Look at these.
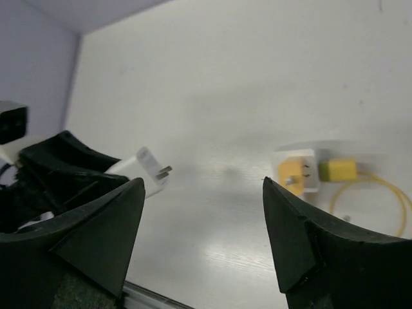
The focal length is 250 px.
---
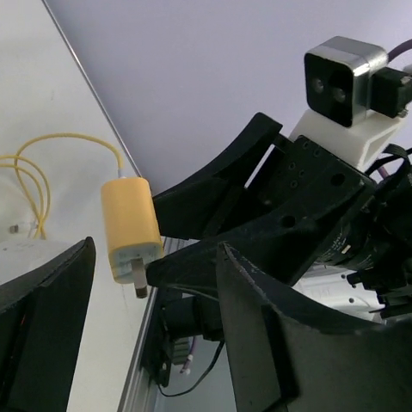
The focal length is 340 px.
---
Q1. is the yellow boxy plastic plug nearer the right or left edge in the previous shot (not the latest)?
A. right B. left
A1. A.

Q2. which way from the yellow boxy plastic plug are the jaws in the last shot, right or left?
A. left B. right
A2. B.

